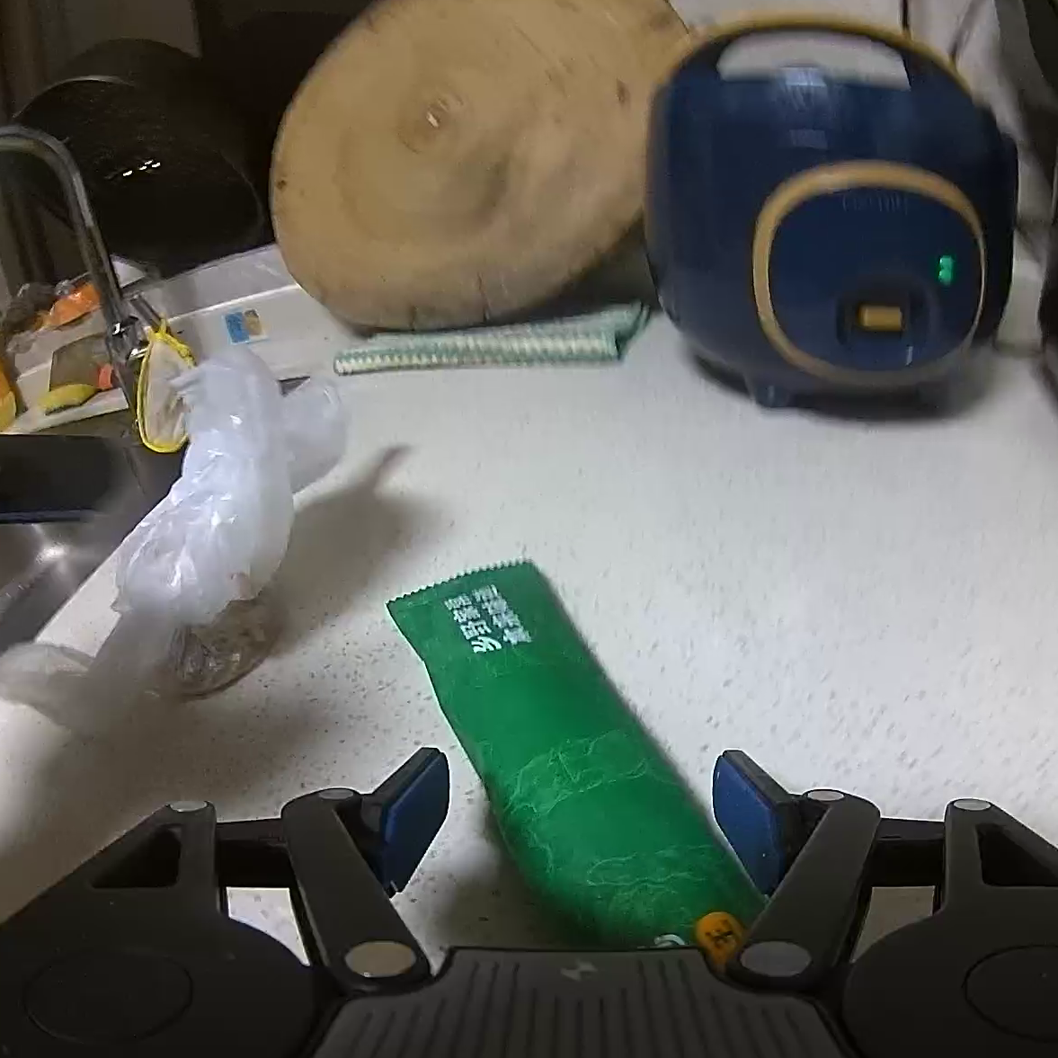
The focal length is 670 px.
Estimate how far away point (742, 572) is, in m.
0.26
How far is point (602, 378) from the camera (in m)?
0.41
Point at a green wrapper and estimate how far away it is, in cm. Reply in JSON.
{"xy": [601, 825], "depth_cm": 14.9}
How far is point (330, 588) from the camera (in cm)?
28.0
